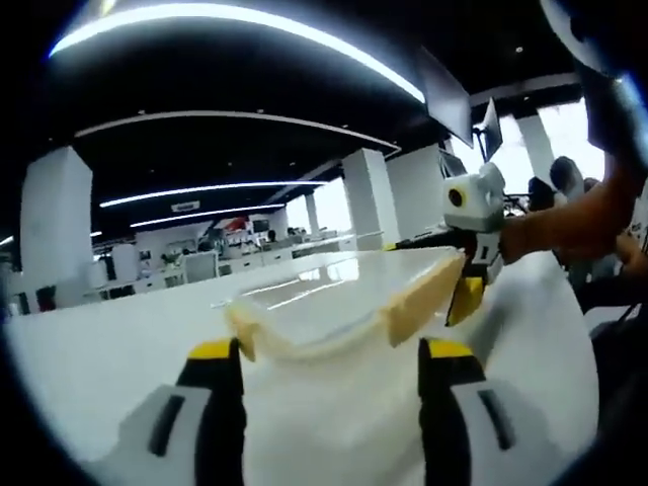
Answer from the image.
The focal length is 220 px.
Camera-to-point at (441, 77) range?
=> The camera is 0.61m from the point at (441, 77).
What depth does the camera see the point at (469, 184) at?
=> I'd say 0.19m.
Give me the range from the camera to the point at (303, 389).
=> About 0.14m from the camera.
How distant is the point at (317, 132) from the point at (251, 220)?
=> roughly 3.01m
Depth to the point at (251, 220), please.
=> Its depth is about 5.47m.
